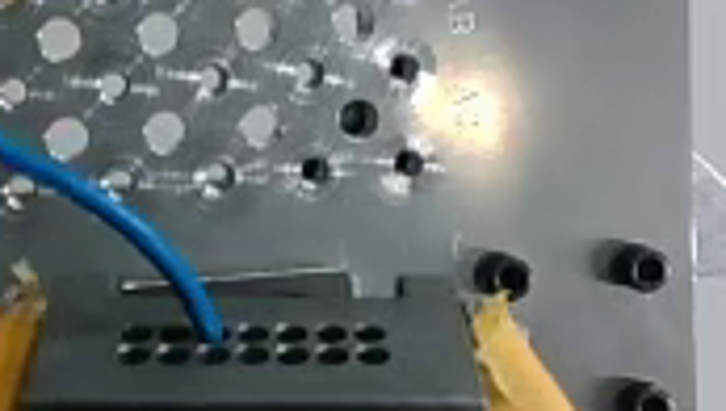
(1) Could you estimate how far the spot at pixel (572, 140) is from the camera? Use centimetres. Write numbers in words.
Solution: twenty-seven centimetres
(2) the spot at pixel (6, 6) further from lens than the spot at pixel (136, 320)
(Y/N)
Solution: Y
(3) I need to know: is the spot at pixel (258, 81) nearer the camera than the spot at pixel (94, 337) is? (Y/N)
Solution: N
(4) Distance of the spot at pixel (295, 23) from the lens? Use centimetres. Write numbers in words.
Solution: twenty-six centimetres
(5) how far away is the spot at pixel (577, 56) from the camera in this shot
Use centimetres. Write numbers in words.
Solution: twenty-seven centimetres
